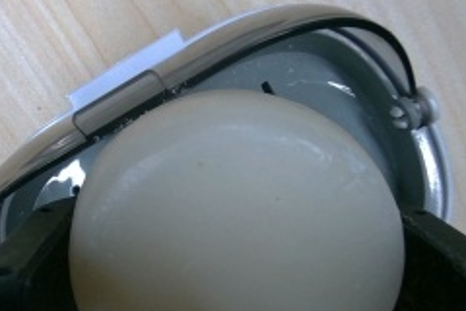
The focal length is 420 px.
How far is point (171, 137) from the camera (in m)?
0.072
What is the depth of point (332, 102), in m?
0.127
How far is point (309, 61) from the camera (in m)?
0.122
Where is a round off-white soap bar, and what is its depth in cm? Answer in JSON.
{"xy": [237, 247], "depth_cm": 7.4}
